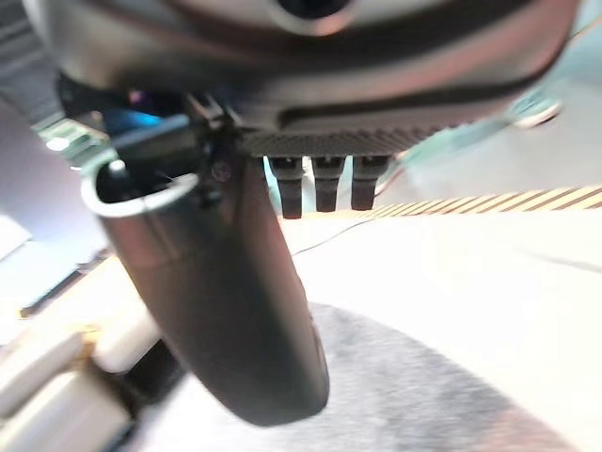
- Which is nearest the camera out of the spot at pixel column 454, row 102 and the spot at pixel column 592, row 303?
- the spot at pixel column 454, row 102
- Distance of the spot at pixel column 198, row 15 from the lens?
- 41 millimetres
- Compute the norm of the vector from the spot at pixel column 454, row 102 to the spot at pixel column 172, row 418.
- 1171 millimetres
- distance the spot at pixel column 225, row 40 and the spot at pixel column 442, row 373
- 555 millimetres
- What distance separates the spot at pixel column 409, row 62 from the camera?
- 44 millimetres
- What depth would a depth sensor at the camera report for the spot at pixel column 172, row 418?
- 931 millimetres
